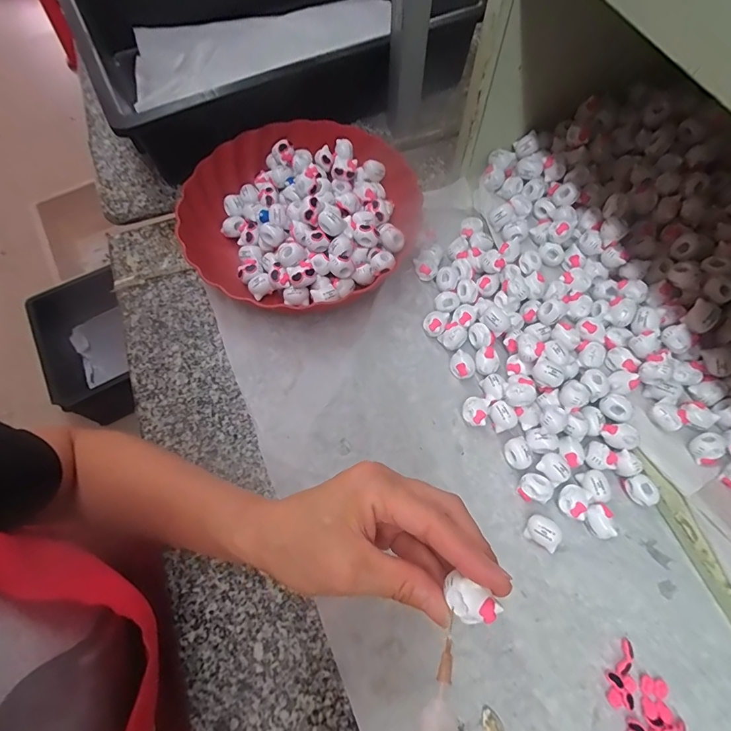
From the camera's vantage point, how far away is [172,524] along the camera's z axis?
0.263 m

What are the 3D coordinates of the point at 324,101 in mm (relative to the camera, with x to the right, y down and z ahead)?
(-56, -356, 546)

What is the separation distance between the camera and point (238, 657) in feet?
0.986

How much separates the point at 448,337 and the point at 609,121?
0.291m

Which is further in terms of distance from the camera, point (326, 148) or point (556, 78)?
point (326, 148)

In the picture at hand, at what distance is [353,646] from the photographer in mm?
303

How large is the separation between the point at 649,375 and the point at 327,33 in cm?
67.1

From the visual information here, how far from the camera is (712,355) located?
0.343 meters

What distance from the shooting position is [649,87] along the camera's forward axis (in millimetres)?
423

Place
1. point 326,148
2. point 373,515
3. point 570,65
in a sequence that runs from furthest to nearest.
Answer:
point 326,148 > point 570,65 > point 373,515

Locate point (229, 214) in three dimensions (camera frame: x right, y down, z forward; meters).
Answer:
(-0.153, -0.170, 0.456)

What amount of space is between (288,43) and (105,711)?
2.549 feet

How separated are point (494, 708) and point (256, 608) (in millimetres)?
186

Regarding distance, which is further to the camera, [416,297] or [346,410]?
[416,297]

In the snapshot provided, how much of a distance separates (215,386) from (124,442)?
0.312ft

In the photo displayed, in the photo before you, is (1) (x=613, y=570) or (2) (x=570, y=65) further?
(2) (x=570, y=65)

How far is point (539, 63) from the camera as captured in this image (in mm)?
375

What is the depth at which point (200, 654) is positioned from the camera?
30.2 centimetres

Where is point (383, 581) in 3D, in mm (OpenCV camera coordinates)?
(9, 105, 198)

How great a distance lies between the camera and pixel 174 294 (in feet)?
1.428

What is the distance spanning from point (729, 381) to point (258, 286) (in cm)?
43.3

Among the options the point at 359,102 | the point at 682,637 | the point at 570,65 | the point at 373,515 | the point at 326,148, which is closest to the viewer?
the point at 373,515

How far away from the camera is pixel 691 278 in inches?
13.80
